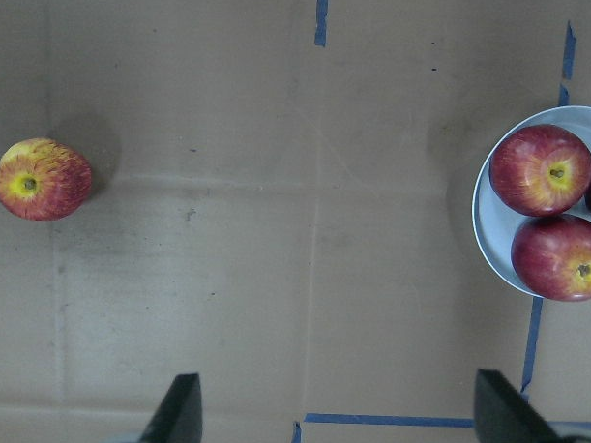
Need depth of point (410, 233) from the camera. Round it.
44 centimeters
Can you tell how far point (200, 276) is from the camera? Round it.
44 centimeters
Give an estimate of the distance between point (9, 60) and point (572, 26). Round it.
52 centimeters
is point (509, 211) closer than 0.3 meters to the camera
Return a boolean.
false
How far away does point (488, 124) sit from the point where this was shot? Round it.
42 centimeters
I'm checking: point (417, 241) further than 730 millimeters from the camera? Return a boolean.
false
